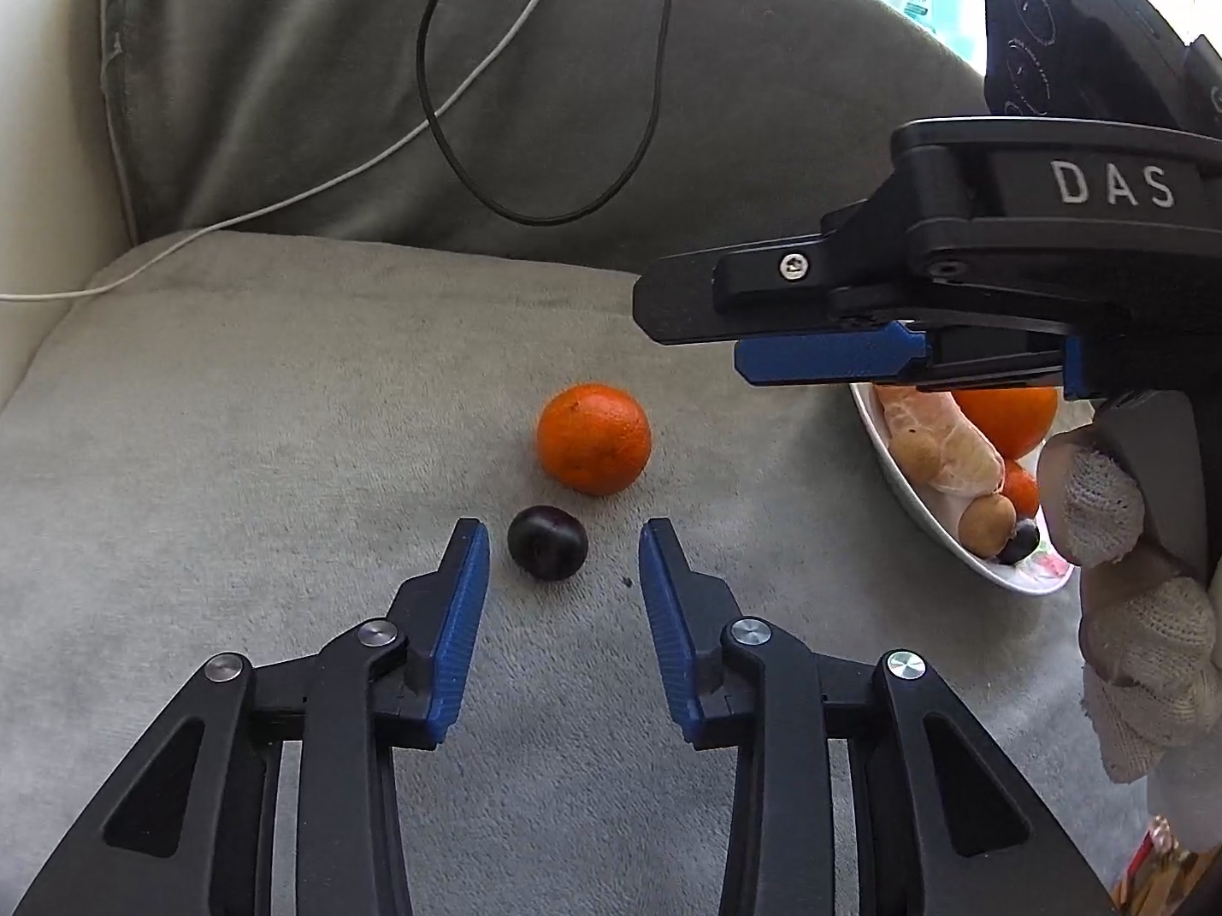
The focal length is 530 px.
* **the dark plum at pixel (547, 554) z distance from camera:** 14 centimetres
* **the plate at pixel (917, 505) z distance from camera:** 16 centimetres
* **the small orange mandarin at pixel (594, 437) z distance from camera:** 16 centimetres
